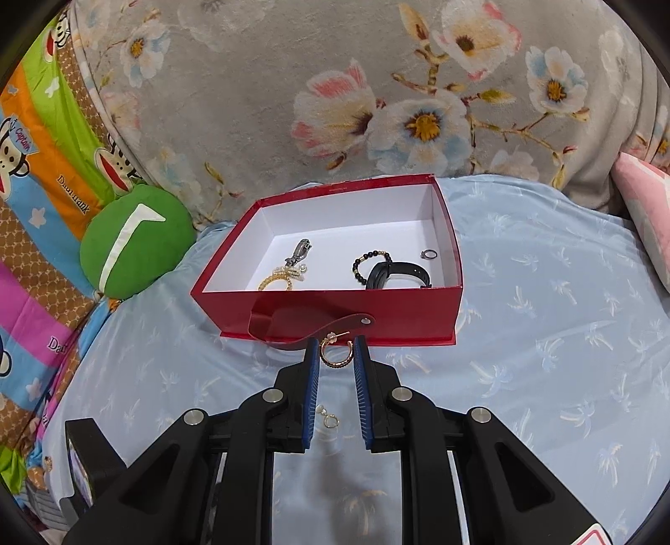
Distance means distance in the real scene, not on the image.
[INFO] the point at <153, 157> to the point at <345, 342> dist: 66cm
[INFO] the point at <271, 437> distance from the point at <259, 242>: 45cm
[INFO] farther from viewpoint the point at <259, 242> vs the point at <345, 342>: The point at <259, 242>
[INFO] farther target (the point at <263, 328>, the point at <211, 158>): The point at <211, 158>
